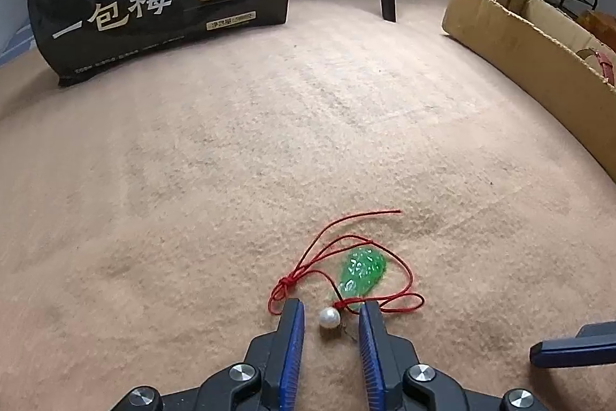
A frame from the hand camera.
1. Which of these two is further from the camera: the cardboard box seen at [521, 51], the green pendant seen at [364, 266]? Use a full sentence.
Between the green pendant seen at [364, 266] and the cardboard box seen at [521, 51], the one that lies farther from the camera is the cardboard box.
